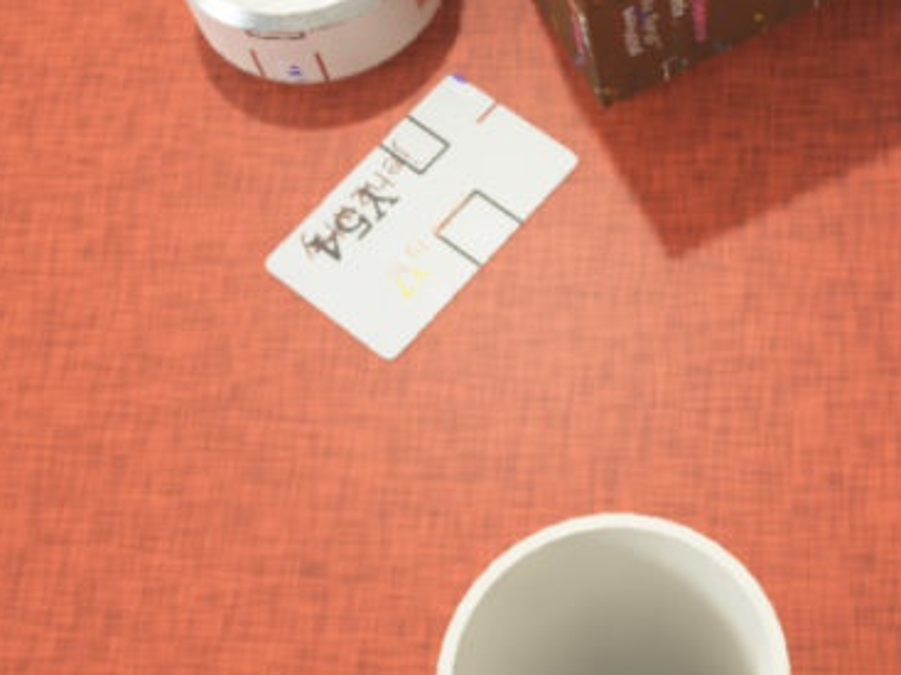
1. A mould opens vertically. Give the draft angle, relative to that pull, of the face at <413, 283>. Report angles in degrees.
approximately 90°
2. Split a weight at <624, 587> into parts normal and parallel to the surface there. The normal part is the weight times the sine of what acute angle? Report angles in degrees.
approximately 8°
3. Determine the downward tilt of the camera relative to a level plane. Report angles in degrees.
approximately 61°
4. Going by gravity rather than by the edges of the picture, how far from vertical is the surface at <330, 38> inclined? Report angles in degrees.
approximately 1°
